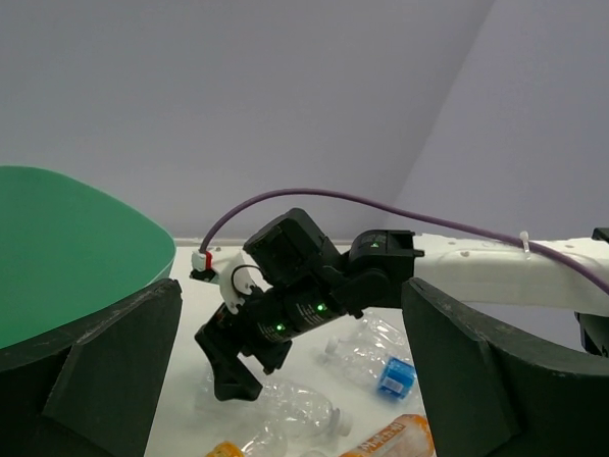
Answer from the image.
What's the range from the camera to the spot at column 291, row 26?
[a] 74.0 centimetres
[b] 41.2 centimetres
[a] 74.0 centimetres
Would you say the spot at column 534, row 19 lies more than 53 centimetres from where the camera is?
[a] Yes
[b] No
[a] Yes
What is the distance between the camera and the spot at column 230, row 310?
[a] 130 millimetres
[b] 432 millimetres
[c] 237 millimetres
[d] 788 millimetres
[b] 432 millimetres
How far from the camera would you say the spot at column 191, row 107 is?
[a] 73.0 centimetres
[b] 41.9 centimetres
[a] 73.0 centimetres
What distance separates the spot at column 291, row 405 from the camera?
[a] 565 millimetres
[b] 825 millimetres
[a] 565 millimetres
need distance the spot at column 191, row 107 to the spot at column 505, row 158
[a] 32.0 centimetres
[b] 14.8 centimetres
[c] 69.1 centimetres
[c] 69.1 centimetres
